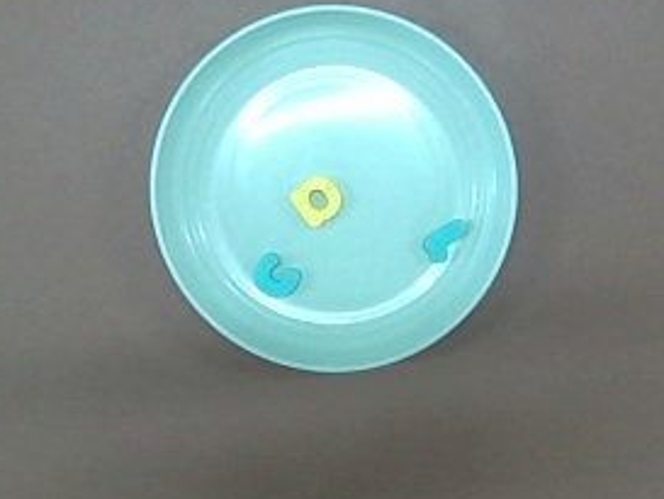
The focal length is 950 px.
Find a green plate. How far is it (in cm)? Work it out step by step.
Location: (336, 166)
Endpoints: (152, 189), (516, 189)
Size in pixels = 516 - 152 = 364 px
True size ≈ 19.8 cm
Distance from the camera = focal length · true size / size in pixels = 950 · 19.8 / 364 = 51.7 cm
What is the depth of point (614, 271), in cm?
54.2
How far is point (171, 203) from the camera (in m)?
0.51
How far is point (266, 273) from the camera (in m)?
0.53
